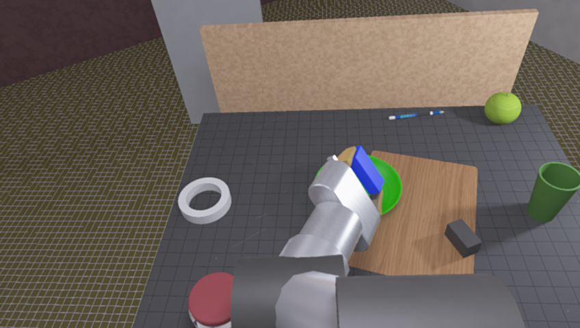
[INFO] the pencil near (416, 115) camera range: 103.3 centimetres
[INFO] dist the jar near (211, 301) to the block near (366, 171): 29.8 centimetres
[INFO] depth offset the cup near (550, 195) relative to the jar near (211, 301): 12.4 centimetres
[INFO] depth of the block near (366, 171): 62.2 centimetres
